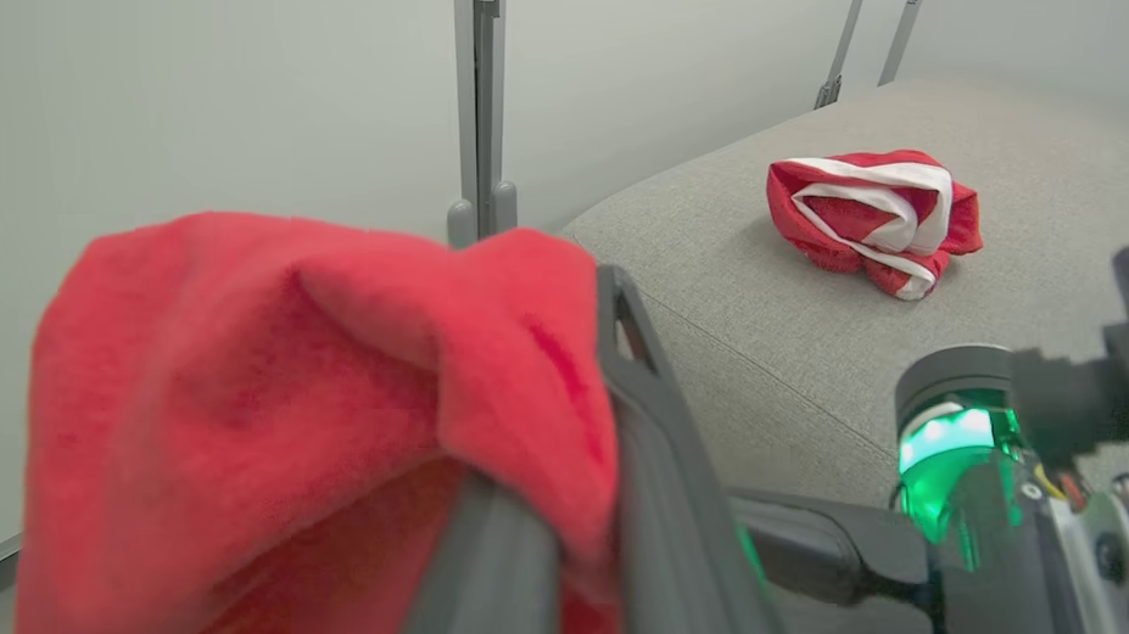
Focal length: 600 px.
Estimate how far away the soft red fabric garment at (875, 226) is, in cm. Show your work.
True span ≈ 15.5 cm
Endpoints: (780, 233), (978, 220)
Span in the image = √((978 - 780)² + (233 - 220)²) = 198 px
Distance = focal length × true span / span in the image = 600 × 15.5 / 198 = 47.0 cm
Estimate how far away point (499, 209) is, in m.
0.85
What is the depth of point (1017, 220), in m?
0.58
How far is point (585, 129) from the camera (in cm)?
91.3
